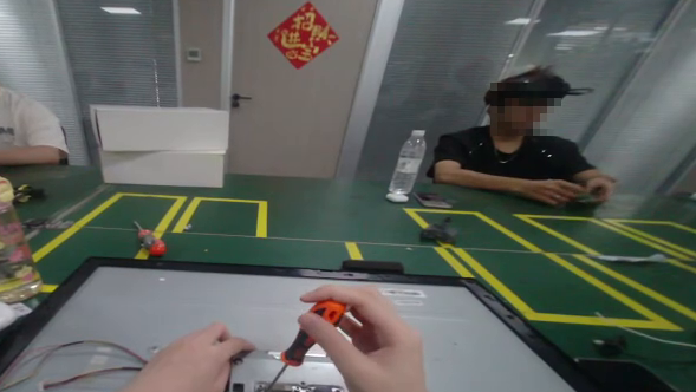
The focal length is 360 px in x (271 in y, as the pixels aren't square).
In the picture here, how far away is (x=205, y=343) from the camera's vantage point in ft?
0.932

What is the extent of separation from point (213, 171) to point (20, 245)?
2.234 ft

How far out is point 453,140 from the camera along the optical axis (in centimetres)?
172.5

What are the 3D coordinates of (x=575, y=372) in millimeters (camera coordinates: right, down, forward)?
(238, 257, 439)

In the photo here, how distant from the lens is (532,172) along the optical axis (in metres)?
1.745

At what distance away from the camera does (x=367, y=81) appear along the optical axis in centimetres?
315.1

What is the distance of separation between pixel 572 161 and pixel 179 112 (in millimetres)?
1535

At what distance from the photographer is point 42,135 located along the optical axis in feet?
3.919

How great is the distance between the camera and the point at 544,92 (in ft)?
5.217

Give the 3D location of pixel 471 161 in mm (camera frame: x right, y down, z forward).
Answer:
(442, -157, 1701)

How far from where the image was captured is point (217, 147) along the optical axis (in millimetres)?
1007

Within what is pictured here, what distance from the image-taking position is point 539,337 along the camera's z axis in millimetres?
498

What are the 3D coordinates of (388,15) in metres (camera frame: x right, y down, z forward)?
(0.185, -1.518, 2.929)

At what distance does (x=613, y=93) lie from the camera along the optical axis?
159.00 inches
